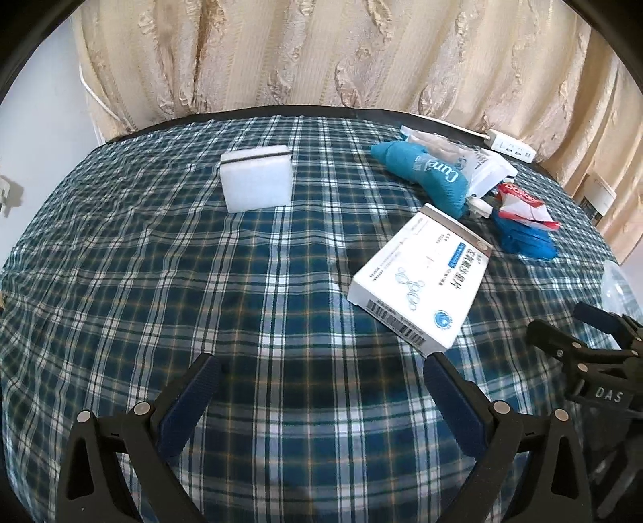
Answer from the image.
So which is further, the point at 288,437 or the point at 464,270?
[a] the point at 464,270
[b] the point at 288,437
[a]
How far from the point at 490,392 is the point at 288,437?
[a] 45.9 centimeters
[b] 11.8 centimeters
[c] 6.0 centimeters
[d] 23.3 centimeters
[b]
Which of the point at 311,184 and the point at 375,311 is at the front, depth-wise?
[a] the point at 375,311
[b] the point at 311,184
[a]
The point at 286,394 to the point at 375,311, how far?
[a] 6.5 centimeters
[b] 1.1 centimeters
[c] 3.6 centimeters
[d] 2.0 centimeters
[a]
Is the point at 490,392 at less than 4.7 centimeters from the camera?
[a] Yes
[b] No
[b]
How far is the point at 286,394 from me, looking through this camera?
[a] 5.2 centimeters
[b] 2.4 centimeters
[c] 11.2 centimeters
[c]
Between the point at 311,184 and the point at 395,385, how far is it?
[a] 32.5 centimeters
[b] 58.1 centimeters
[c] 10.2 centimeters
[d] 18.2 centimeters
[d]
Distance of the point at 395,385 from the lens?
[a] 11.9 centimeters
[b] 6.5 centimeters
[a]
